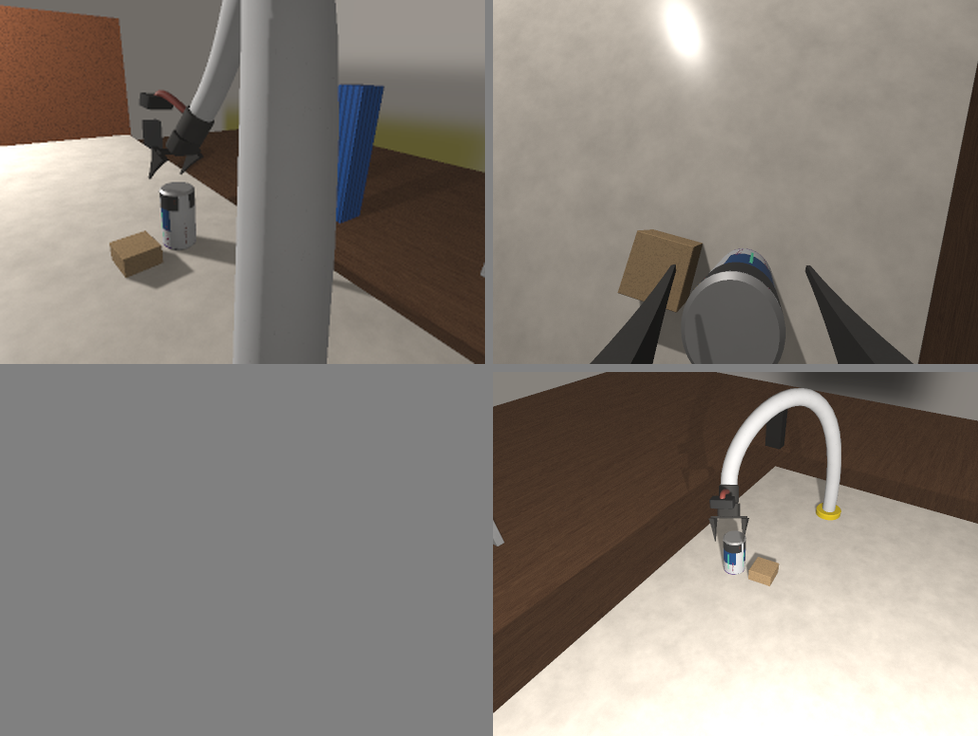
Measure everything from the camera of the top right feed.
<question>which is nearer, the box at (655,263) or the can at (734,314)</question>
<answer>the can</answer>
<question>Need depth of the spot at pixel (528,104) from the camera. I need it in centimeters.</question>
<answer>32.4cm</answer>
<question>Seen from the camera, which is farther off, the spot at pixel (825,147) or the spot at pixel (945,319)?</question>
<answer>the spot at pixel (945,319)</answer>
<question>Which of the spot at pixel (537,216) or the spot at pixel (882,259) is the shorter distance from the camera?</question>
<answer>the spot at pixel (882,259)</answer>
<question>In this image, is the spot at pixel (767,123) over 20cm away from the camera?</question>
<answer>yep</answer>
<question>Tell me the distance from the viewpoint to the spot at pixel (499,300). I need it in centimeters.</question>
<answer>26.9cm</answer>
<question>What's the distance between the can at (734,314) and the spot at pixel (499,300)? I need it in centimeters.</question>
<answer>35.0cm</answer>
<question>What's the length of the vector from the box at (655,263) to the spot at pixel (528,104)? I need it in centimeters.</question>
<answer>33.8cm</answer>
